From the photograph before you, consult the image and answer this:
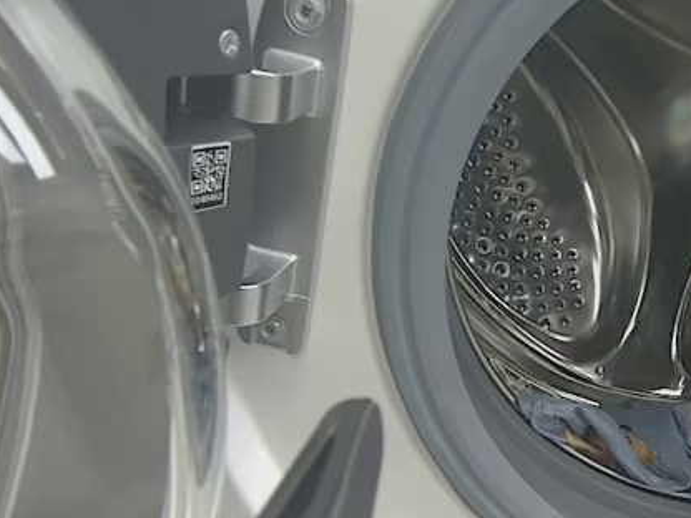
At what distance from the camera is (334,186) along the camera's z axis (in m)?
0.263

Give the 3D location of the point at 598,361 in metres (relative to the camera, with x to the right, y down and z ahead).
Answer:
(0.177, 0.072, 0.547)

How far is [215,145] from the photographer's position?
22.2cm

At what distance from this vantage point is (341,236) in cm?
27.1

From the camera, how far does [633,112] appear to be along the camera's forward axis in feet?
1.546

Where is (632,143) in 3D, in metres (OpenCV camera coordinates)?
(0.177, -0.073, 0.482)

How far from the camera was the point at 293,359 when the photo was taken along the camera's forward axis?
295mm

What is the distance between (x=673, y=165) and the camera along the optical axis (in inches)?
18.83

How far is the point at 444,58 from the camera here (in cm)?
23.4

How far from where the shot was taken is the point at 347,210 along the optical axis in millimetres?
266

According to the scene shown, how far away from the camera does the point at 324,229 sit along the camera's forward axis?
0.888 feet
